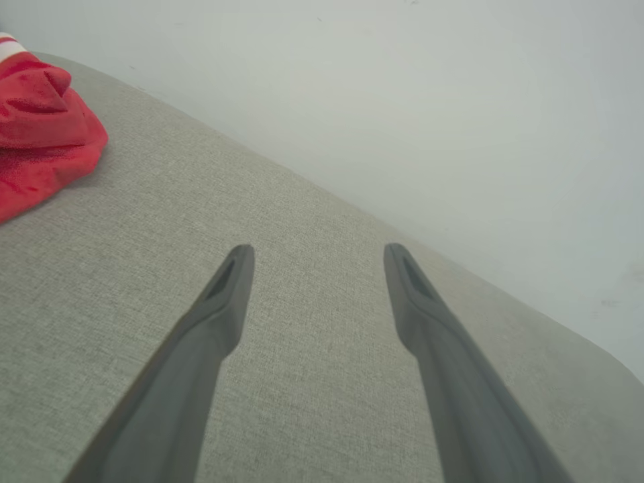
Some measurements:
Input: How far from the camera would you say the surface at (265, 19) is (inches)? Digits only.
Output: 20.4
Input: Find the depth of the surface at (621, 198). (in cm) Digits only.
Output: 60.0
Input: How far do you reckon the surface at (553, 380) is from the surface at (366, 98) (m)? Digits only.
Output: 0.495
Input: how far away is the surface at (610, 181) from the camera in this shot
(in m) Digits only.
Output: 0.585
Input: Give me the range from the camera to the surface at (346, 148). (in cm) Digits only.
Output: 62.1
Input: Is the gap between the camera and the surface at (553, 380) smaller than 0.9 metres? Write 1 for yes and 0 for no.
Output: 1
